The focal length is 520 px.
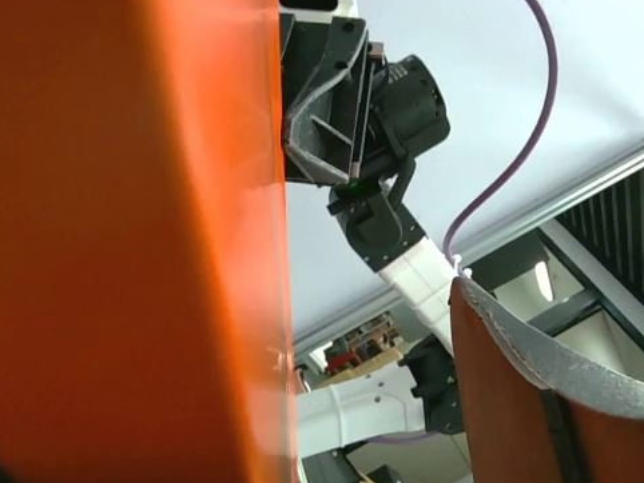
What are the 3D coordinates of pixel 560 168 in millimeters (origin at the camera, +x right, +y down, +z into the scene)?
(421, -128, 886)

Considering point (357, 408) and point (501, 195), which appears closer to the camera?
point (357, 408)

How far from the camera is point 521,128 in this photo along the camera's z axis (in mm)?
817

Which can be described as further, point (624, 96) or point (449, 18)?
point (624, 96)

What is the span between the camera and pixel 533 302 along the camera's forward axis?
13.438ft

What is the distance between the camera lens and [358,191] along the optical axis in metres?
0.41

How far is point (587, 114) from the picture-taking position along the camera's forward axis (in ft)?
2.73

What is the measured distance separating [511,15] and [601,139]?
0.32 metres

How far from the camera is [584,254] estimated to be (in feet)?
13.07

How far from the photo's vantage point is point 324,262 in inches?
34.63

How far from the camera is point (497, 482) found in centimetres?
9.1

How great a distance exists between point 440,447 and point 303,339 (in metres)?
3.17

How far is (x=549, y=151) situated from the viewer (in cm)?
85.7

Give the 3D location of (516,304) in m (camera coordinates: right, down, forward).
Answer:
(1.573, 0.513, 4.132)

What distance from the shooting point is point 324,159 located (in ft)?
0.98

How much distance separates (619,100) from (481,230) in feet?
1.04

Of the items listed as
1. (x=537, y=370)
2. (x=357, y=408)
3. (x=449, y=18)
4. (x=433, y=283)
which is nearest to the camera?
(x=537, y=370)

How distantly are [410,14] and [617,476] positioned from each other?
0.70 metres

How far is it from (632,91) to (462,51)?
0.34 meters

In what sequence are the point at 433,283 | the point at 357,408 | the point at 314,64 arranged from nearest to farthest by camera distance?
the point at 314,64 < the point at 433,283 < the point at 357,408

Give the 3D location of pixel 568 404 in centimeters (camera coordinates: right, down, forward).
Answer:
(2.9, 1.9, 6.0)

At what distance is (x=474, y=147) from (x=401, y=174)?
452 mm

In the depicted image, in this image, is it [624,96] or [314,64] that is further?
[624,96]
